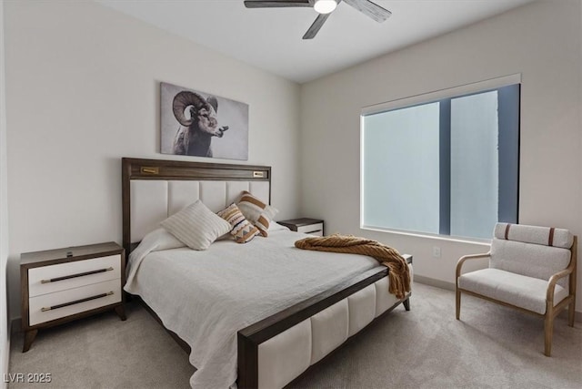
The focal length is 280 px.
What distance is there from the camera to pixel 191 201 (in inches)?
128

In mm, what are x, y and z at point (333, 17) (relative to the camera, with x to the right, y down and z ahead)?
(441, -1840, 2896)

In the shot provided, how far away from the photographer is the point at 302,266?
2.15m

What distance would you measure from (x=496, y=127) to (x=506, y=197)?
2.51 feet

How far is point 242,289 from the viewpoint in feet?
5.49

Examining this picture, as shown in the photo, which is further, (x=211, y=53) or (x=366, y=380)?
(x=211, y=53)

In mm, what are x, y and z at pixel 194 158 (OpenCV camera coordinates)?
(-1193, -448, 3420)

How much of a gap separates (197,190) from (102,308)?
148 cm

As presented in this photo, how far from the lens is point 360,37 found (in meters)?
3.27

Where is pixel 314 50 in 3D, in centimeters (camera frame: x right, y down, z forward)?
(30, -186, 359)

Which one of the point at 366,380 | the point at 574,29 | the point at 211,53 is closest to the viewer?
the point at 366,380

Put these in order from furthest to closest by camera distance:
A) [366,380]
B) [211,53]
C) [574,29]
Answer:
[211,53]
[574,29]
[366,380]

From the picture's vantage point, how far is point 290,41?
133 inches

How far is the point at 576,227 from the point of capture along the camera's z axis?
247 cm

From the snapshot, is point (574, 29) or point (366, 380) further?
point (574, 29)

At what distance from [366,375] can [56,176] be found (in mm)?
2995

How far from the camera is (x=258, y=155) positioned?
4.18 metres

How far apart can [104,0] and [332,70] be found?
9.42 ft

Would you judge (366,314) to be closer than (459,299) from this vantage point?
Yes

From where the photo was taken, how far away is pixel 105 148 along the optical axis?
277 centimetres

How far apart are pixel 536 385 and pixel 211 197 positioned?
3237 mm

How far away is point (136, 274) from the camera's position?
2469mm

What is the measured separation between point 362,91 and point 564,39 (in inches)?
81.3
